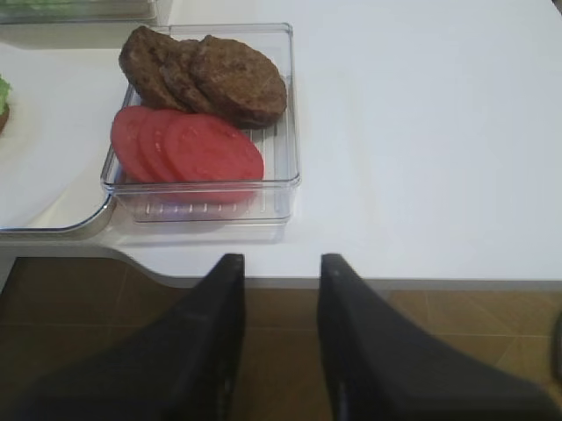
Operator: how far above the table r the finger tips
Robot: The tips are 158 mm up.
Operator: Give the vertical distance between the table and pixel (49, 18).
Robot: Its height is 24 mm.
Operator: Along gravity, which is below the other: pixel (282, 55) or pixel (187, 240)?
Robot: Pixel (187, 240) is lower.
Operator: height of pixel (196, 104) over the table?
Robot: It's 39 mm up.
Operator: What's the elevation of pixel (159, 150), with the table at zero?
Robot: Its height is 48 mm.
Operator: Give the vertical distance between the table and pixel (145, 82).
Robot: Its height is 56 mm.
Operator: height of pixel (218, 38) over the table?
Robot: Its height is 48 mm.
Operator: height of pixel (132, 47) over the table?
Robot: Its height is 66 mm.
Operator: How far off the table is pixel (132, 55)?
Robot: It's 65 mm up.
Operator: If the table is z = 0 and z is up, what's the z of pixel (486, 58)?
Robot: It's 0 mm up.
